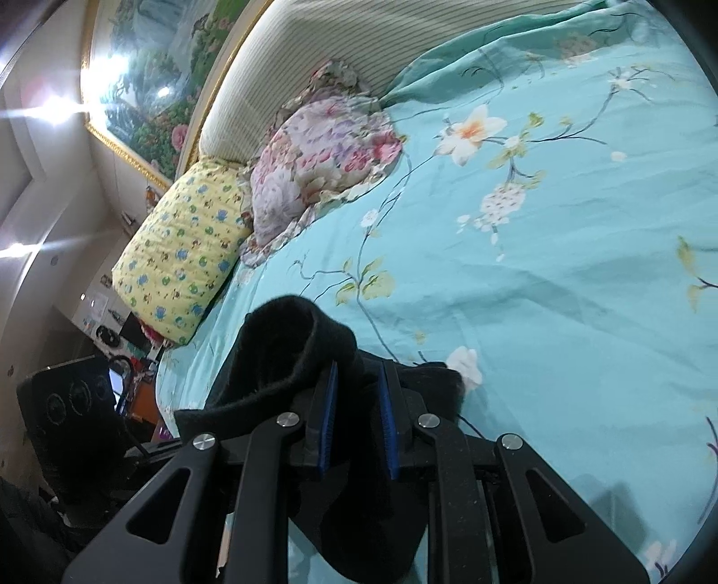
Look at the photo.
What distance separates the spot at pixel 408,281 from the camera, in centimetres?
22 cm
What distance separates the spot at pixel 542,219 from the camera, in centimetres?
15 cm
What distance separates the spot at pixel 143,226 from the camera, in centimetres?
66 cm
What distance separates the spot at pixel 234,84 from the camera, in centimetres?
46 cm
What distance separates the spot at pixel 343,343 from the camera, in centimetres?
12 cm
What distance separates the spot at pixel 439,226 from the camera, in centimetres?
24 cm
